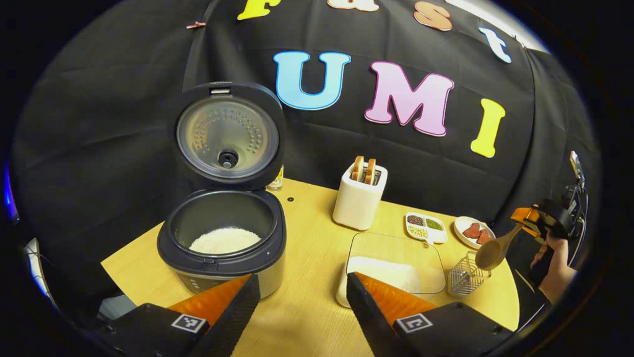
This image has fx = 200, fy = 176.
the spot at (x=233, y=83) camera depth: 10.1 inches
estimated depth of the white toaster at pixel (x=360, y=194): 20.3 inches
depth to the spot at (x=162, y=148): 28.5 inches
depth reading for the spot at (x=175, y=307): 2.6 inches
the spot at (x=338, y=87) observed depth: 27.7 inches
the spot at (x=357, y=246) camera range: 19.3 inches
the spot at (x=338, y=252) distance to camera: 18.3 inches
